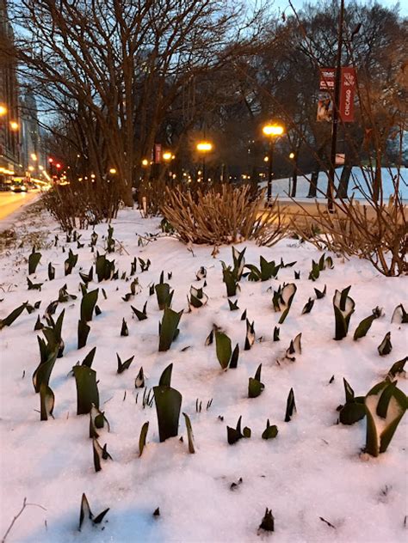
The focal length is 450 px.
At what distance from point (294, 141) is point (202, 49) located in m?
23.6

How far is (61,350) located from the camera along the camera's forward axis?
253 cm

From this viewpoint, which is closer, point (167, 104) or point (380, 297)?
point (380, 297)

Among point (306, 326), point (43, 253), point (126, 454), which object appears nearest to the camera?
point (126, 454)

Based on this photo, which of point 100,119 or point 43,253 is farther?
point 100,119

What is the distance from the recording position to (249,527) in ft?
4.27

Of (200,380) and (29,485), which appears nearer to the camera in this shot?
(29,485)

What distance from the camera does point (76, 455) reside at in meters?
1.65

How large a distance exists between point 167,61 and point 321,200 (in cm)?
2352

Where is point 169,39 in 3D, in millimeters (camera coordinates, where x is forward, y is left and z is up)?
(11977, 932, 6200)

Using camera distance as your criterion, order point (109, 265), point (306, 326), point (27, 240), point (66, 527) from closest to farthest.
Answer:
point (66, 527)
point (306, 326)
point (109, 265)
point (27, 240)

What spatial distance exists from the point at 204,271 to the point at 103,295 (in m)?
0.89

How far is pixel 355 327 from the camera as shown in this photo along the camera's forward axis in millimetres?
2574

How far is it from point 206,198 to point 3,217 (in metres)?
13.2

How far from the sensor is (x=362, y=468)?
4.86 ft

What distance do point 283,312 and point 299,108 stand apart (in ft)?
101

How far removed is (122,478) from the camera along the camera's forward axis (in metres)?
1.54

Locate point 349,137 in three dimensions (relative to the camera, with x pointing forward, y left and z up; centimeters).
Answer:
(285, -93, 85)

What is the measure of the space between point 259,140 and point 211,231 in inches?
1292

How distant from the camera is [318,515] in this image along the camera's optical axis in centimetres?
132

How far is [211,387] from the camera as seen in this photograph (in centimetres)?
213

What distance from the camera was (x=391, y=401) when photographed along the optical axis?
151 centimetres

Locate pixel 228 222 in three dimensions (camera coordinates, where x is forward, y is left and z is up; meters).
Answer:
(5.27, -0.29, 0.57)
